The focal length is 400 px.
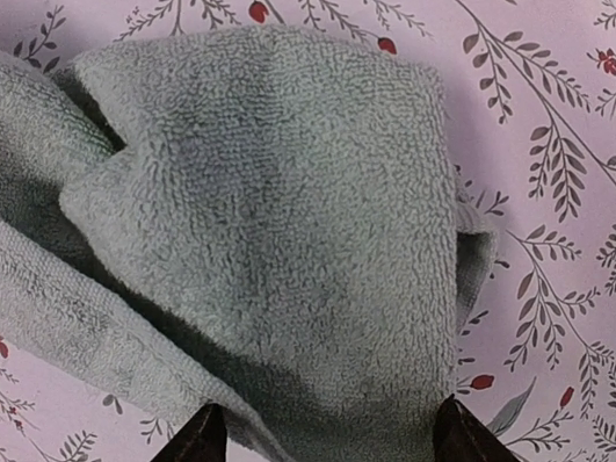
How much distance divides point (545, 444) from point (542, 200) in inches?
4.42

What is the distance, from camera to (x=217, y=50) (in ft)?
0.287

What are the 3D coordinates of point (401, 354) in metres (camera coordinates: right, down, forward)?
(0.022, 0.029, 0.088)

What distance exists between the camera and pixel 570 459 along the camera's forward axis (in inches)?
5.64

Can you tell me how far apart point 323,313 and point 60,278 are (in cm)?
6.8

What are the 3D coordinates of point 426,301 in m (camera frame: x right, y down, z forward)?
(0.027, 0.016, 0.088)

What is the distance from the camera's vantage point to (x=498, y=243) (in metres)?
0.129

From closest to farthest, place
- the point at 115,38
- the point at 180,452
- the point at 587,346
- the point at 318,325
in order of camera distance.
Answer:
1. the point at 180,452
2. the point at 318,325
3. the point at 115,38
4. the point at 587,346

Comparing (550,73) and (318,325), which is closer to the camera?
(318,325)

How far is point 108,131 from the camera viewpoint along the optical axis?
94 millimetres

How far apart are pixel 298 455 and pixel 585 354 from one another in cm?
13.1

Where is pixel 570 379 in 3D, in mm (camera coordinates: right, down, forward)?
(113, 66, 138)

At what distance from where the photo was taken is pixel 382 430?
0.295ft

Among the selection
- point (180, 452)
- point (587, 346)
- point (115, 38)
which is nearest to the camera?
point (180, 452)

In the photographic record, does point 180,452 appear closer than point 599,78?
Yes

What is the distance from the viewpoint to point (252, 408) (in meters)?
0.090

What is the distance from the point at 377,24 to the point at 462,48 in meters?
0.032

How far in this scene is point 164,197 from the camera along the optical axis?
8.3 centimetres

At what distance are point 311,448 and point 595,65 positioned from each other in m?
0.178

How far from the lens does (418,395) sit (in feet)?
0.290

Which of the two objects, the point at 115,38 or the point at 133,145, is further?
the point at 115,38

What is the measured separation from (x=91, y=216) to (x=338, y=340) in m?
0.067

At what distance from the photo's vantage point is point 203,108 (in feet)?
0.281
